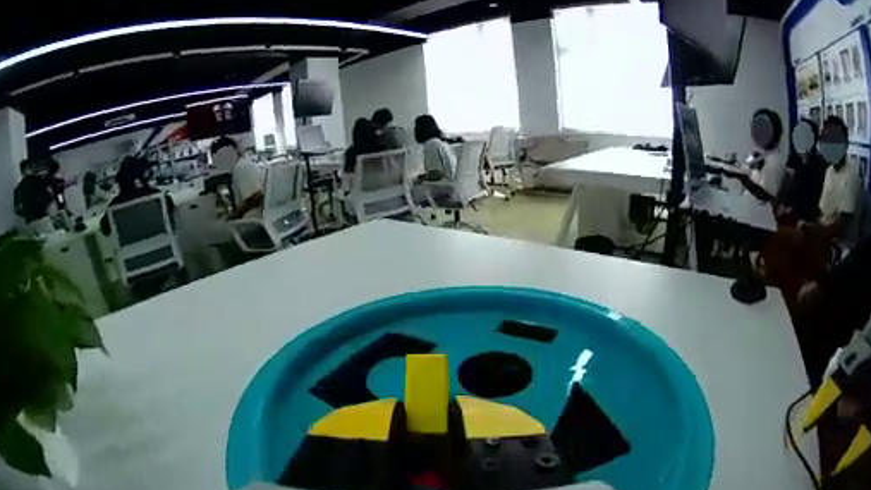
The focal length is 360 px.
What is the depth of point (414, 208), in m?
2.713
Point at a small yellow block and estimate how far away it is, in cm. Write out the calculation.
Position in the image: (428, 389)
Edges: (404, 393), (449, 393)
Size in pixels = 449 - 404 = 45 px
Actual size: about 1.5 cm
Depth = focal length * actual size / size in pixels = 360 * 1.5 / 45 = 12.0 cm
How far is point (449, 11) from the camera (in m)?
4.469
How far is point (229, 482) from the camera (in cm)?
9.2
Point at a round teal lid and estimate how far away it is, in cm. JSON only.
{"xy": [634, 392], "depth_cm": 12.4}
